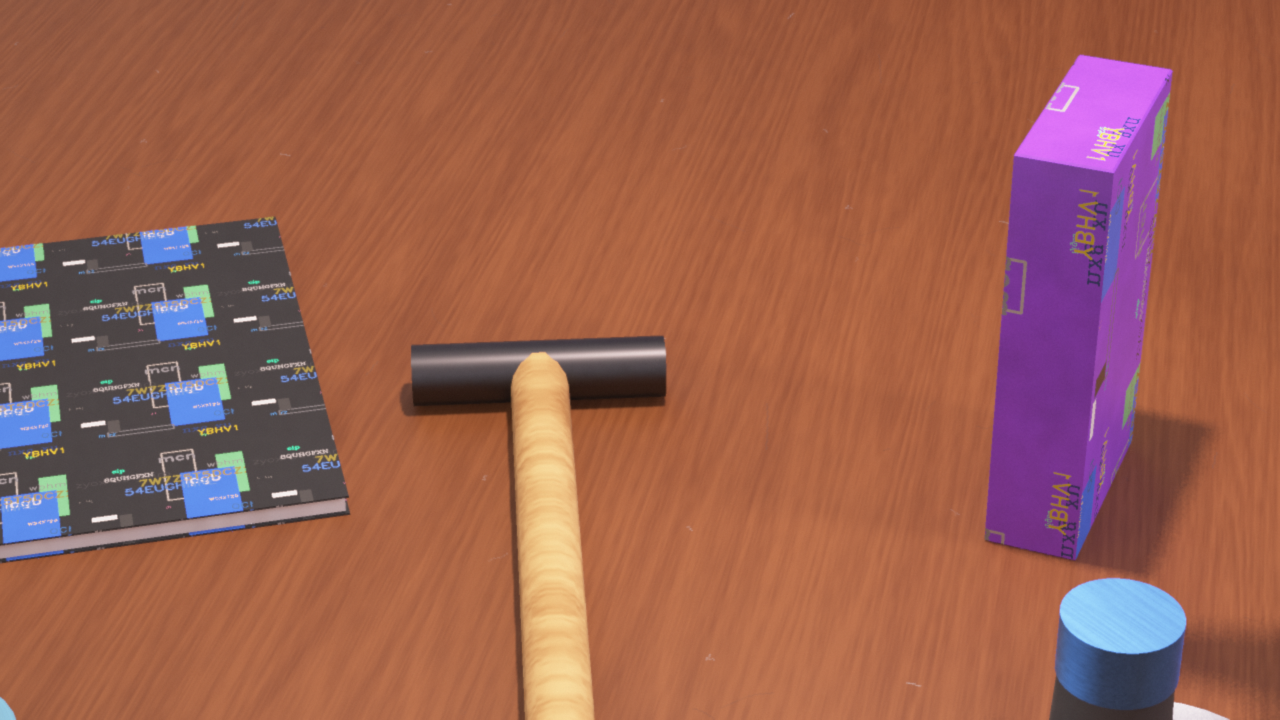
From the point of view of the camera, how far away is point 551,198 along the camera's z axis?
1.31 m

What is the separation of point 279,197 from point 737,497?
34.7cm

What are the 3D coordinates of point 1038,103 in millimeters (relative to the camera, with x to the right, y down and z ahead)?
(213, -137, 1404)

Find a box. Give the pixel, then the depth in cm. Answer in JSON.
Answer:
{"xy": [1075, 302], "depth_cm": 98.9}

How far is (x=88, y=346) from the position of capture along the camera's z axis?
1175mm

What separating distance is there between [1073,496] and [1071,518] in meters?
0.01

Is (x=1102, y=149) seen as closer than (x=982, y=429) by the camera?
Yes

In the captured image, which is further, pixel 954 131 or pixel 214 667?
pixel 954 131

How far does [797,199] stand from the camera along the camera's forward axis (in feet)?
4.30

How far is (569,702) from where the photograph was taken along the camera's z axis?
932 mm

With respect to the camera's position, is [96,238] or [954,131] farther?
[954,131]

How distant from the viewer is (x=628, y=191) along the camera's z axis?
1.32 m

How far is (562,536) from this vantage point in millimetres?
1021

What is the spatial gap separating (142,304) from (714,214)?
11.20 inches

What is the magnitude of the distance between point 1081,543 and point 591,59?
0.51 m

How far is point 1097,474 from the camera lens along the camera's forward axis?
1.05 m

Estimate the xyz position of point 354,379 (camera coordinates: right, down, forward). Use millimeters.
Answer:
(-127, 9, 1168)

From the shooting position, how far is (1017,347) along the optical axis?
3.309ft
